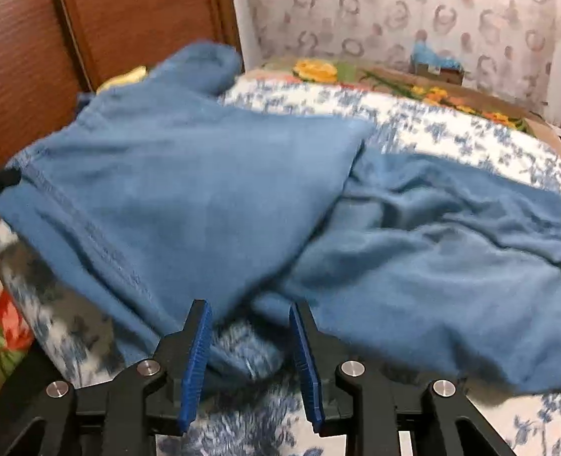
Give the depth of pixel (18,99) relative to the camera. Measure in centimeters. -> 56.5
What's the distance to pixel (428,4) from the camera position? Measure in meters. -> 1.422
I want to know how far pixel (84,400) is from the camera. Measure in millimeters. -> 63
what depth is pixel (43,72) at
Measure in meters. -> 0.604
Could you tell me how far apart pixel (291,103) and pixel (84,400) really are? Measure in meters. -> 0.528
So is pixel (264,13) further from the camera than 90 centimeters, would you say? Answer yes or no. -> yes
